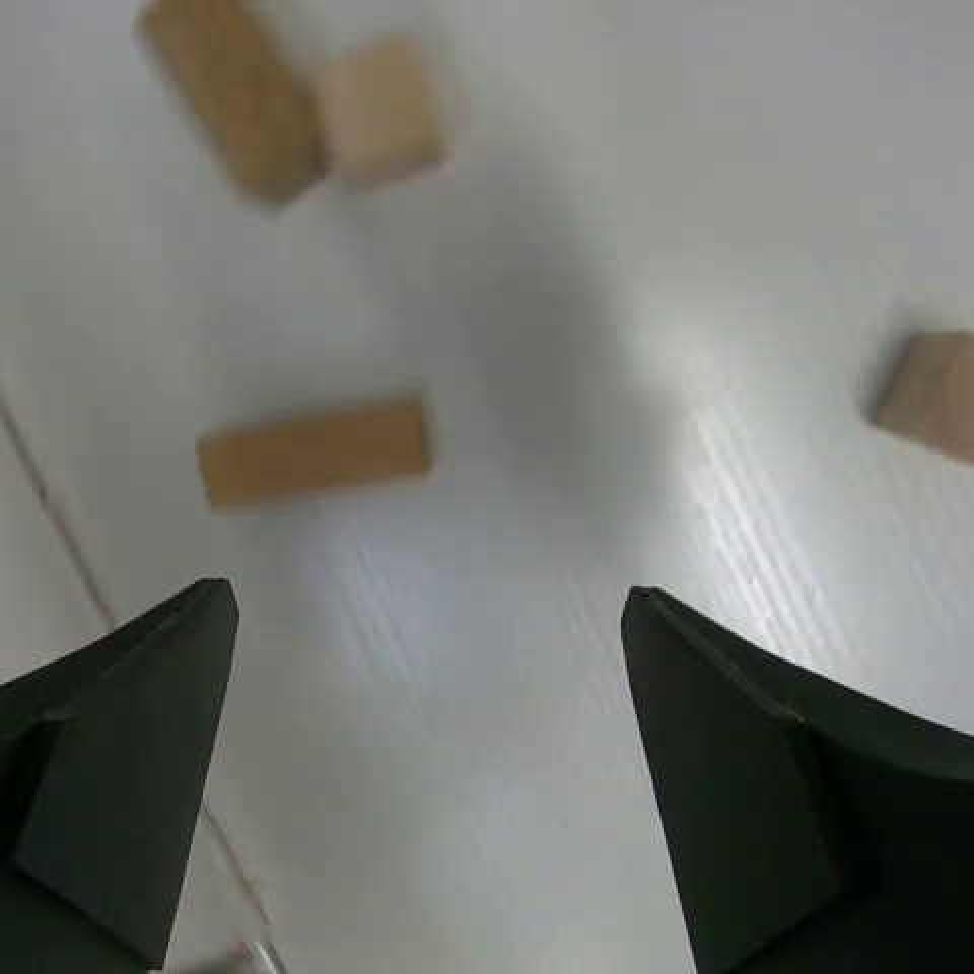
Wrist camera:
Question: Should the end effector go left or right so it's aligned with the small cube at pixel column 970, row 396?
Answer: Right for the small cube at pixel column 970, row 396.

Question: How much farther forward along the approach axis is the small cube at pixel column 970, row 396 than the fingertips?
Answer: Approximately 0.077 meters.

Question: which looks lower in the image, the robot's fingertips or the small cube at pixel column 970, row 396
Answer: The robot's fingertips are lower in the image.

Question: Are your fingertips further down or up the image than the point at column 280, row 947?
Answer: In the image, the fingertips appear further up.

